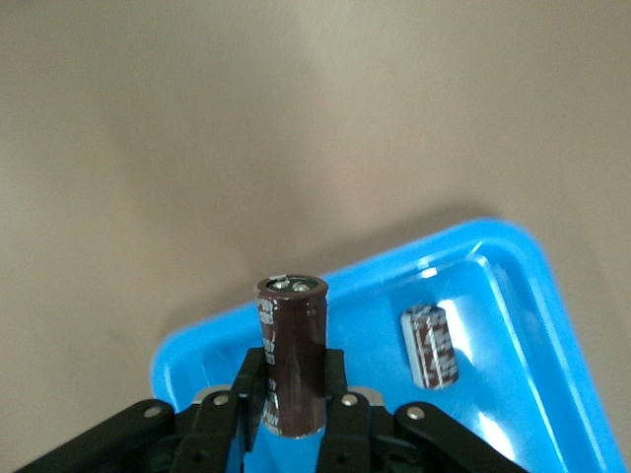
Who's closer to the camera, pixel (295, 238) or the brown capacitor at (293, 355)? the brown capacitor at (293, 355)
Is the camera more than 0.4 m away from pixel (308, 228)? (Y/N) N
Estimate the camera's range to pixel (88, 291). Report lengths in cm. roughly 28.8 cm
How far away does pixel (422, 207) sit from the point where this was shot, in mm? roughly 258 mm
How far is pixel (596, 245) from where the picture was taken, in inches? roughly 9.8 in
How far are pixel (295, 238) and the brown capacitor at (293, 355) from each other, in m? roughly 0.131 m
